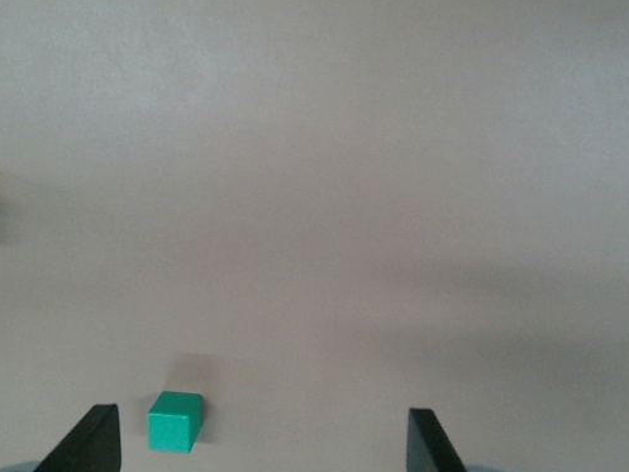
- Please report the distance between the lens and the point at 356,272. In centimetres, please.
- 56.2 centimetres
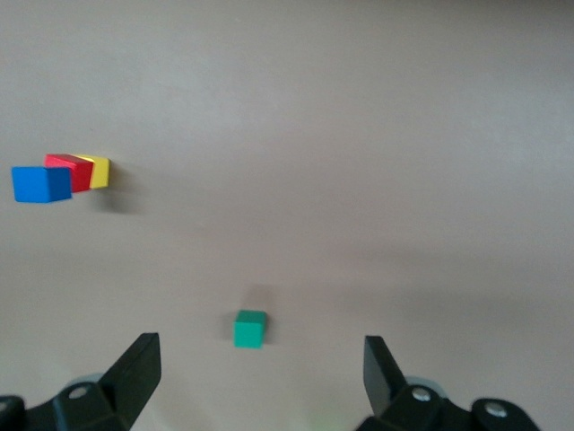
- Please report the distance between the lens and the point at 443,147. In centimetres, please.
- 58.3 centimetres
